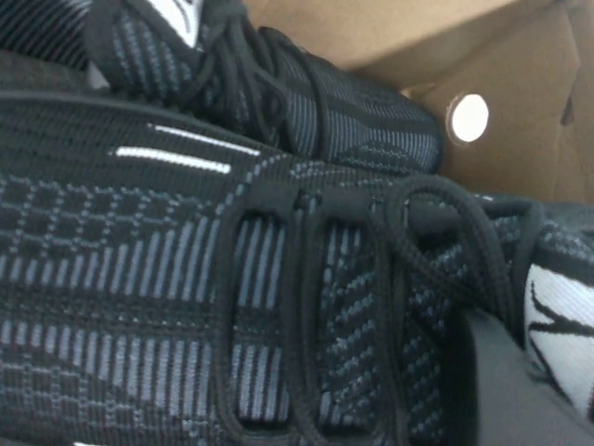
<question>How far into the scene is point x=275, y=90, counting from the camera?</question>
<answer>7.0 in</answer>
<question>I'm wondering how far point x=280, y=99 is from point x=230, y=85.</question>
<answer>0.9 in</answer>
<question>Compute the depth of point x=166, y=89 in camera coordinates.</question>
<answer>6.2 in</answer>
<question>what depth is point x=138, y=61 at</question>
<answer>5.8 in</answer>
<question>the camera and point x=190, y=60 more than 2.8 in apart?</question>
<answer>yes</answer>
